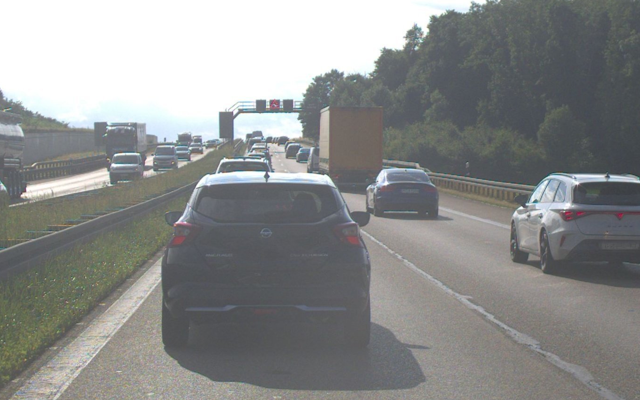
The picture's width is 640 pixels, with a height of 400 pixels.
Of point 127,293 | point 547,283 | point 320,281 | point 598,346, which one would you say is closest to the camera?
point 320,281

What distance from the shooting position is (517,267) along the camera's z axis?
24319mm

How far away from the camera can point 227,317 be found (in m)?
12.8

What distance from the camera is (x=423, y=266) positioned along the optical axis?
2427 cm

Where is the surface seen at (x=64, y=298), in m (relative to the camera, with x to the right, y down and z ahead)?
(-2.42, 0.92, 15.16)

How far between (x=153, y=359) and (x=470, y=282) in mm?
9038

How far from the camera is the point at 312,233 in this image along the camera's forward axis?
12795mm

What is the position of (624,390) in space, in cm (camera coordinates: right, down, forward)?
(212, 132, 1121)

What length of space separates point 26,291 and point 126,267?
21.0 feet

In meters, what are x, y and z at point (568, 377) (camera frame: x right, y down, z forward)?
(1.81, 1.28, 11.72)

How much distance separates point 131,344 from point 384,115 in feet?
206

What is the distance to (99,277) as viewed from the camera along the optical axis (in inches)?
705

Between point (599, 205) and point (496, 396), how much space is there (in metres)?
11.7

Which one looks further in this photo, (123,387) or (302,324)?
(302,324)

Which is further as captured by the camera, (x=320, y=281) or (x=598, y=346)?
(x=598, y=346)

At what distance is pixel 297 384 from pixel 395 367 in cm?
132

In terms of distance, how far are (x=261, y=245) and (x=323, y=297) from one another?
2.10ft

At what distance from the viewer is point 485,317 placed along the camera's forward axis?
16302 mm

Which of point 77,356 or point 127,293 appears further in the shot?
point 127,293

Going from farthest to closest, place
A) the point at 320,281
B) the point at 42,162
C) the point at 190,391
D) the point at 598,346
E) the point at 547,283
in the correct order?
1. the point at 42,162
2. the point at 547,283
3. the point at 598,346
4. the point at 320,281
5. the point at 190,391

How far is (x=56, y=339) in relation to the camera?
1327 centimetres

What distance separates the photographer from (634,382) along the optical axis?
37.9 ft

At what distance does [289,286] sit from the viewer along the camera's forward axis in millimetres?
12741
